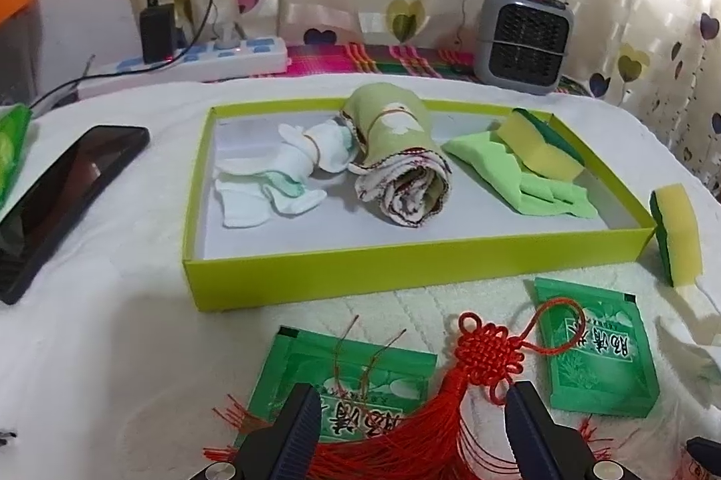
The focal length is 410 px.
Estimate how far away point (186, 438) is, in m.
0.140
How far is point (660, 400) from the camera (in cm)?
18.9
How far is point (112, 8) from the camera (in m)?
0.335
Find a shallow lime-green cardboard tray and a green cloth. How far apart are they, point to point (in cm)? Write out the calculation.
Shallow lime-green cardboard tray: at (220, 284), depth: about 16.6 cm
Green cloth: at (532, 196), depth: about 27.3 cm
Offset in the image plane: about 17.8 cm
Depth offset = 27.3 - 16.6 = 10.7 cm
Distance = sqrt(offset in the image plane^2 + depth offset^2) = sqrt(17.8^2 + 10.7^2) = 20.8 cm
